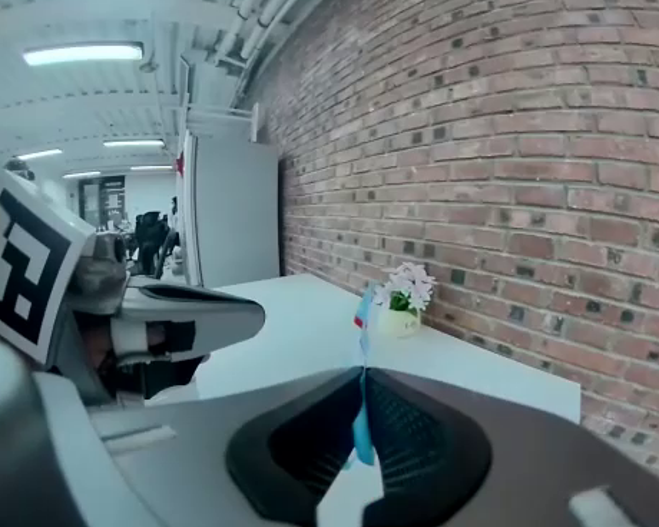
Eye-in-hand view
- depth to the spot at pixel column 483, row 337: 47.2 cm
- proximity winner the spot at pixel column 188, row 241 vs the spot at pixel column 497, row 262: the spot at pixel column 497, row 262
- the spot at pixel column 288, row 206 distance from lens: 136.6 cm
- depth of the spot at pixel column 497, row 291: 43.4 cm
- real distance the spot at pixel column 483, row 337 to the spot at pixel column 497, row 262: 21.0 cm
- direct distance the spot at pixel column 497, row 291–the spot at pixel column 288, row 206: 123.1 cm
